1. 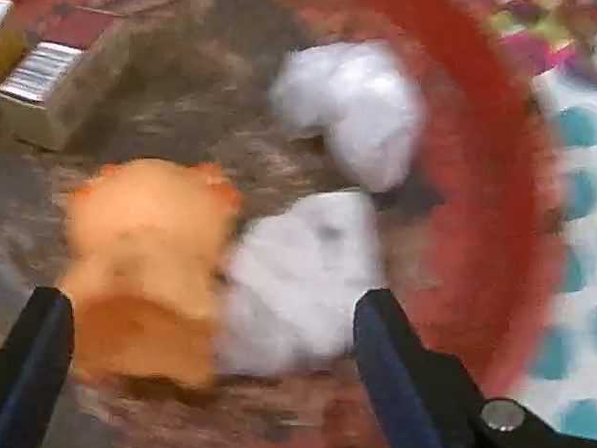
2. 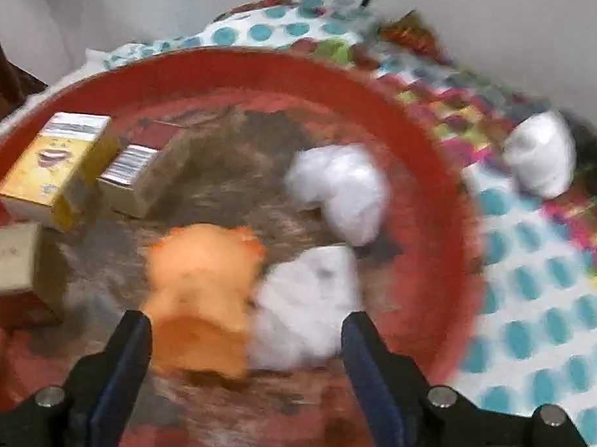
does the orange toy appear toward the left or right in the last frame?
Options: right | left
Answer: left
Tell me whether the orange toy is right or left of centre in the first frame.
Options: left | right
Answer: left
